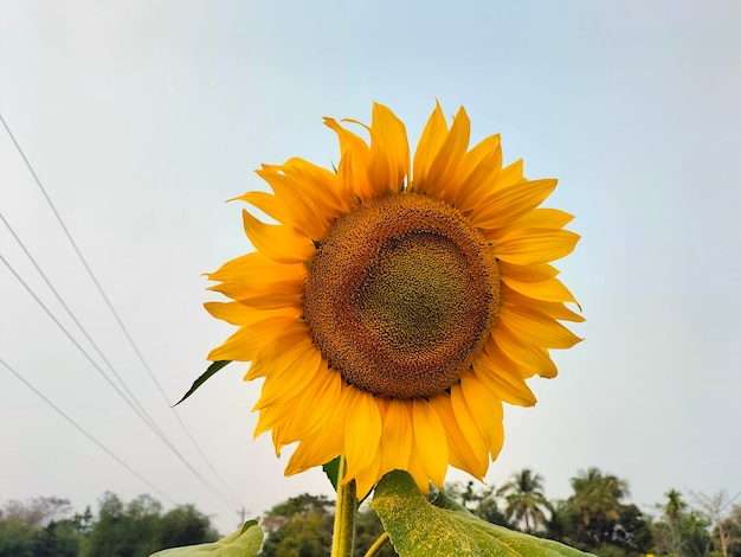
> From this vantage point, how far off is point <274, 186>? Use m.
The distance from the camera to point <274, 186> is 0.69 m.
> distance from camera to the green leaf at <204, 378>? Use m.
The green leaf at <204, 378> appears at a camera distance of 0.69 m.
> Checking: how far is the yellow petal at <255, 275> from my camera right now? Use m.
The z-distance from the camera to the yellow petal at <255, 275> is 0.69 m.
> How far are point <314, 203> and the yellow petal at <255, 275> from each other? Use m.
The vector from point <314, 203> to the yellow petal at <255, 275> has a length of 0.06 m.
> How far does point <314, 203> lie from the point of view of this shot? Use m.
In camera coordinates, point <314, 203> has a depth of 0.71 m.
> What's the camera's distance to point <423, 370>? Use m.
Point <423, 370> is at a depth of 0.72 m.
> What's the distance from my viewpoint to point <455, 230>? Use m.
Point <455, 230> has a depth from the camera of 0.74 m.
